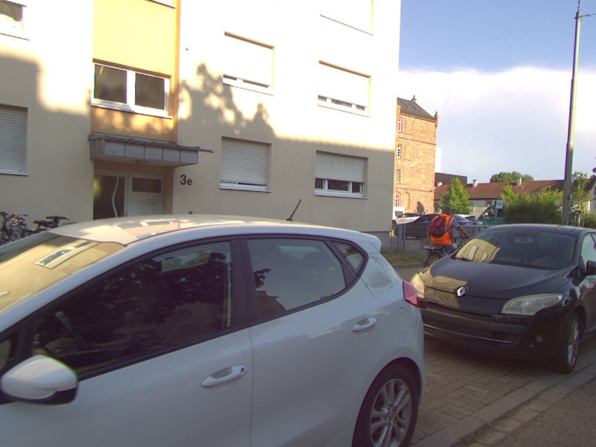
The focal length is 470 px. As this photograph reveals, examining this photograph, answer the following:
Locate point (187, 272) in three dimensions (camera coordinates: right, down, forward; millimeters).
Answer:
(-850, 360, 3548)

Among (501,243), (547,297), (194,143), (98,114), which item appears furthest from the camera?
(194,143)

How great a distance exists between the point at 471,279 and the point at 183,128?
885cm

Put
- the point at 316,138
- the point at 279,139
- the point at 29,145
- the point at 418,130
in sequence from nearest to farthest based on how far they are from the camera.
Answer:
1. the point at 29,145
2. the point at 279,139
3. the point at 316,138
4. the point at 418,130

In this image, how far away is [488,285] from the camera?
196 inches

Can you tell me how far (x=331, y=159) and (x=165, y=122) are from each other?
5.79 m

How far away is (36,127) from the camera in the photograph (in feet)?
32.2

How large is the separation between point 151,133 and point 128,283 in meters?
9.27

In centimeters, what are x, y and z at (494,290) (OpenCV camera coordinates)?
(201, 67, 494)

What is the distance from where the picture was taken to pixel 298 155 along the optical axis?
14.5m

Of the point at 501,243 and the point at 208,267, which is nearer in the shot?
the point at 208,267

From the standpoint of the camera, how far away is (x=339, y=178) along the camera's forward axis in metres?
15.8

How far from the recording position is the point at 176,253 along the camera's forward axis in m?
2.05

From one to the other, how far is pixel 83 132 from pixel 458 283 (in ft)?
28.8

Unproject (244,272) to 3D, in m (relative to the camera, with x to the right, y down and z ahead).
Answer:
(-0.41, 0.36, 3.56)

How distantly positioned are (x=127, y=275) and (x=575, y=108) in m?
23.1

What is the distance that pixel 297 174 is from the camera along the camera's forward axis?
14.5 metres

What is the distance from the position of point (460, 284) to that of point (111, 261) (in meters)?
4.22

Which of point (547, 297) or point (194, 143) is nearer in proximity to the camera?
point (547, 297)

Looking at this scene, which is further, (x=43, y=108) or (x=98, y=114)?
(x=98, y=114)

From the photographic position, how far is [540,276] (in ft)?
16.6

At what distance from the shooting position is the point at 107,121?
36.2 feet

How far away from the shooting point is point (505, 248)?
6965 millimetres
